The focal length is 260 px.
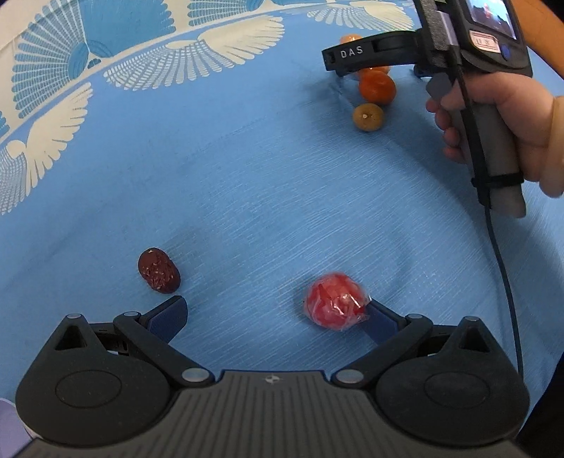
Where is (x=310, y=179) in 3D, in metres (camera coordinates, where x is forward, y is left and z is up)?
(0.183, -0.025, 0.040)

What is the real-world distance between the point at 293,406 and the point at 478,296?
0.162 m

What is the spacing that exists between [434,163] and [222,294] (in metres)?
0.193

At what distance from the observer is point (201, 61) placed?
266 mm

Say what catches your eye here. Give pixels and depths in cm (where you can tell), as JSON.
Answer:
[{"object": "black cable", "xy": [507, 282]}, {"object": "small brownish fruit", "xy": [368, 117], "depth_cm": 19.2}, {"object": "dark red date", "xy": [158, 270], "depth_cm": 14.7}]

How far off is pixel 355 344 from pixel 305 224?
0.081m

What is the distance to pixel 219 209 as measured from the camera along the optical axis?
0.580 feet

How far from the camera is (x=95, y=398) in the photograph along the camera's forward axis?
4.2cm

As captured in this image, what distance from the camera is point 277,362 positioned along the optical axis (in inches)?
5.26

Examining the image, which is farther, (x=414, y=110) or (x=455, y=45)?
(x=414, y=110)

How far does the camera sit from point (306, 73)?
24.0cm

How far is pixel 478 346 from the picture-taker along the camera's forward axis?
0.227ft

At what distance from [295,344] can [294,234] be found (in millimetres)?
67

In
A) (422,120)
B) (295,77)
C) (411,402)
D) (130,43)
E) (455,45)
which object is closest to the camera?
(411,402)

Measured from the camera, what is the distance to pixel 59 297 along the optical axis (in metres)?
0.155

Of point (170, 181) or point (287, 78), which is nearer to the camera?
point (170, 181)

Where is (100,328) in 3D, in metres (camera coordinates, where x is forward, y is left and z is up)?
(0.081, 0.068, -0.036)

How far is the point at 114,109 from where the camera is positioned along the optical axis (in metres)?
0.243
